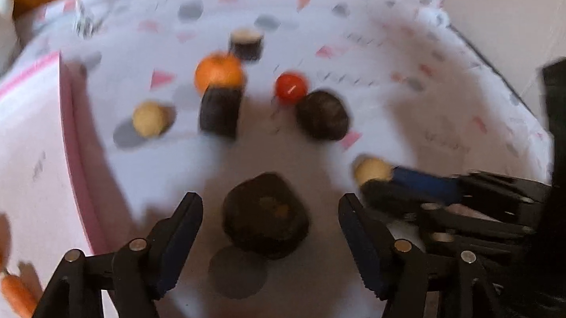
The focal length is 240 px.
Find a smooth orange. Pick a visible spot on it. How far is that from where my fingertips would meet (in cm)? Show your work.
Where the fingertips would meet: at (269, 193), depth ≈ 13.1 cm
Smooth orange: at (220, 70), depth ≈ 17.3 cm
Ahead = object depth − fingertip depth = 17.3 − 13.1 = 4.2 cm
Right of the fingertips ≈ -3.6 cm
Down from the fingertips ≈ -7.9 cm
Straight-line distance = √(ahead² + right² + down²) = √(4.2² + (-3.6)² + (-7.9)²) = 9.6 cm
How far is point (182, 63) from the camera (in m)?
0.219
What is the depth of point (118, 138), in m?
0.153
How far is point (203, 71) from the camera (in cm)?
17.5
